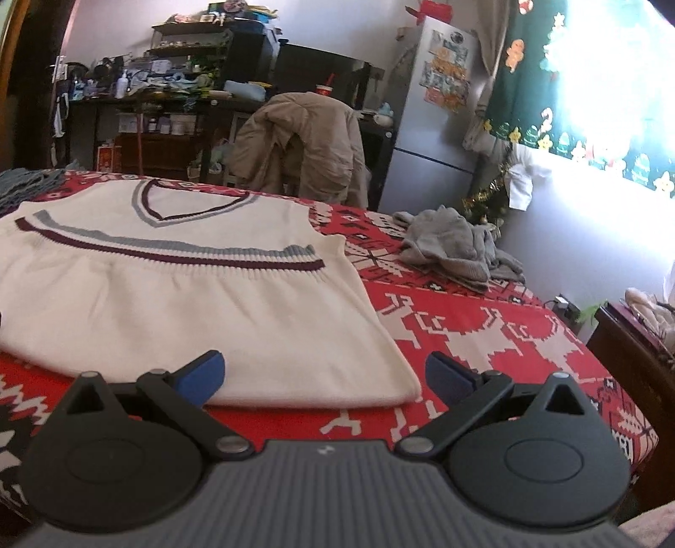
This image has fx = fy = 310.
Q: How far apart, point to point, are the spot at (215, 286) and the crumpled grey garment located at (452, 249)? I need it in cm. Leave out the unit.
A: 31
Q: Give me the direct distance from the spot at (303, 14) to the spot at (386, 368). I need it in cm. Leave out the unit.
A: 228
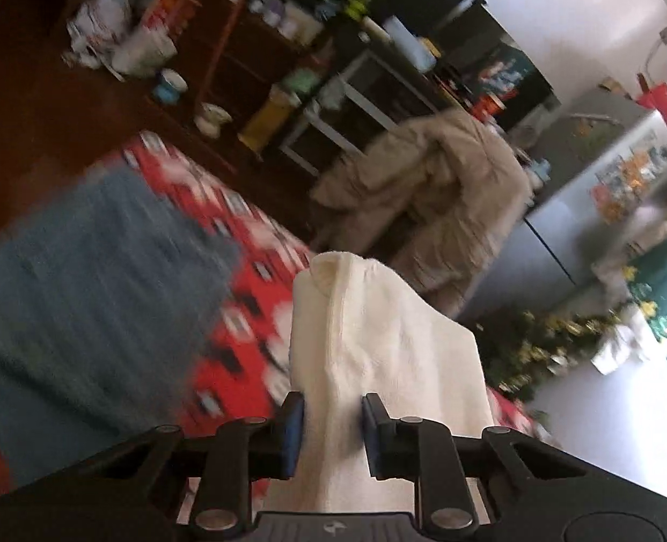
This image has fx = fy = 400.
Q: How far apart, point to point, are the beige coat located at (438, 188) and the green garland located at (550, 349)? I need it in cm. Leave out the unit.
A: 94
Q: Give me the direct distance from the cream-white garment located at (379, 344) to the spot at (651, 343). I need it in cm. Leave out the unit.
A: 154
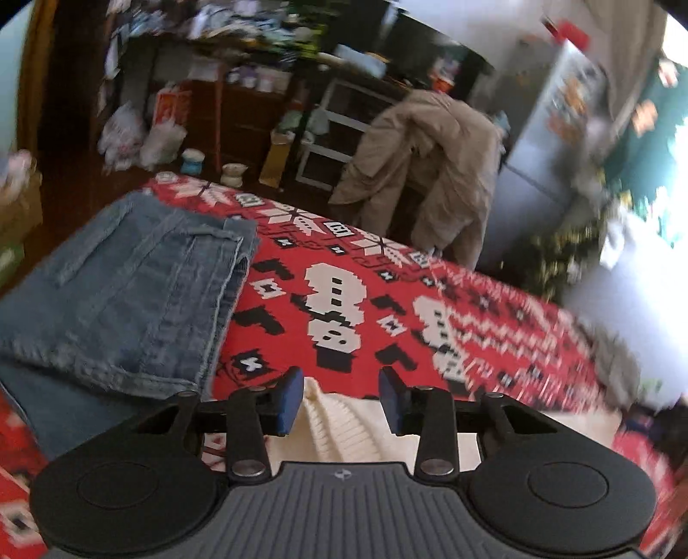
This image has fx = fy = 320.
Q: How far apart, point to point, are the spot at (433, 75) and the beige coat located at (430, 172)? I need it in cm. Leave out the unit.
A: 94
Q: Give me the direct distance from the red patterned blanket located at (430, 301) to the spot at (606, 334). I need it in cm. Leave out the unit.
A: 44
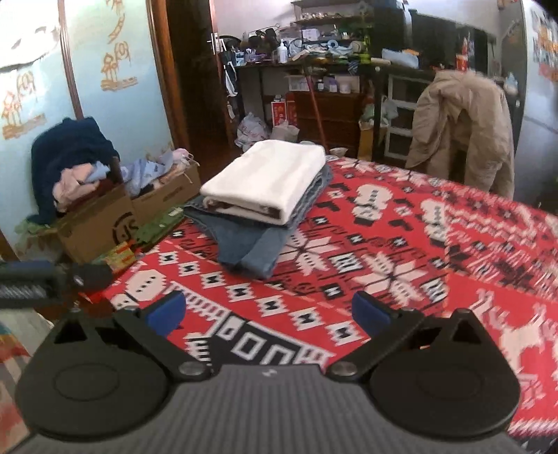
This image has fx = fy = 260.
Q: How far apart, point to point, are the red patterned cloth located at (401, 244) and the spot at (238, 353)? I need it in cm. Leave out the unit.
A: 27
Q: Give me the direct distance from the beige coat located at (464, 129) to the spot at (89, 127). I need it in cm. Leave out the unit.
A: 173
